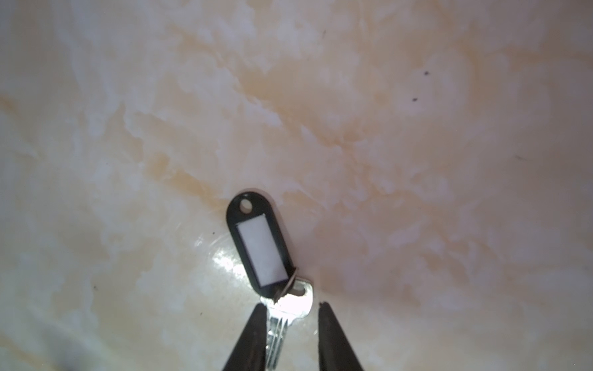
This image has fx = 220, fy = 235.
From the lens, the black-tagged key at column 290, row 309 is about 0.108m away.
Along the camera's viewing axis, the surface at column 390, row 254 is 0.102m out.
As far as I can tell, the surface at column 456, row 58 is 0.087m from the camera.
